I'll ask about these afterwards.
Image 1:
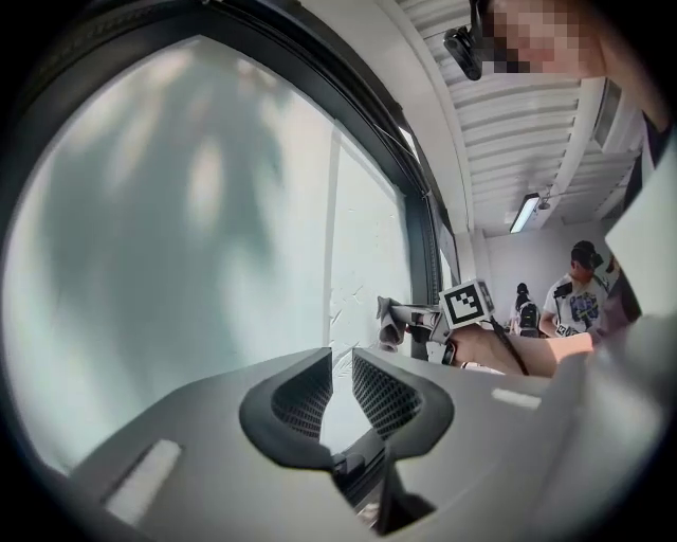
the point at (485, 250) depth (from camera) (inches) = 103.1
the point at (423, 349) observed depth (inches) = 17.4
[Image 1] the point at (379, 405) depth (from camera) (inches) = 3.0
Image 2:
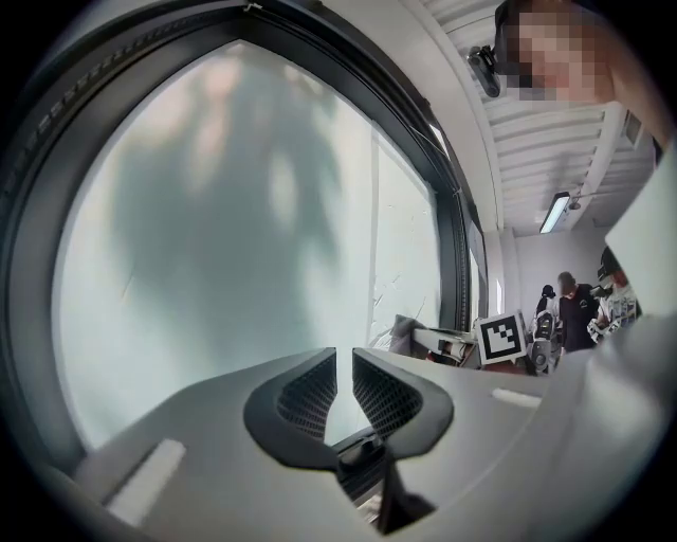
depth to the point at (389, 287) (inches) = 11.8
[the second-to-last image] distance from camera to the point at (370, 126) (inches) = 12.4
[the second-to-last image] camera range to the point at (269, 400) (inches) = 1.9
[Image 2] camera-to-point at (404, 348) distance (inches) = 11.6
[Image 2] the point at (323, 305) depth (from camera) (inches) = 7.9
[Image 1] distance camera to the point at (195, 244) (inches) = 4.6
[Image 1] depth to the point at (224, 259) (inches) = 5.5
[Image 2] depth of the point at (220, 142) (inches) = 5.0
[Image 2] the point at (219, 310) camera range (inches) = 5.0
